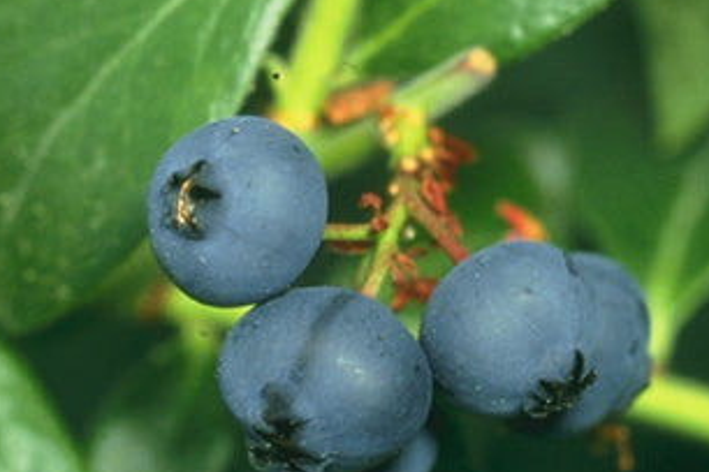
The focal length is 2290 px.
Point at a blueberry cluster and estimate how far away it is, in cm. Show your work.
Position in the image: (355, 348)
Edges: (151, 246), (624, 408)
Size in pixels = √((624 − 151)² + (408 − 246)²) = 500 px
True size ≈ 2.5 cm
Distance from the camera = focal length × true size / size in pixels = 2290 × 2.5 / 500 = 11.4 cm
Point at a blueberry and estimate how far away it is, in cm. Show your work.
Position in the image: (323, 382)
Edges: (218, 364), (432, 399)
Size in pixels = √((432 − 218)² + (399 − 364)²) = 217 px
True size ≈ 1.1 cm
Distance from the camera = focal length × true size / size in pixels = 2290 × 1.1 / 217 = 11.6 cm
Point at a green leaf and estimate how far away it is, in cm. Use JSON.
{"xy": [107, 84], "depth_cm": 13.2}
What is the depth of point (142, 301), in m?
0.153
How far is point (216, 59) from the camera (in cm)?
13.0
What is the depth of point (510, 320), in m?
0.115
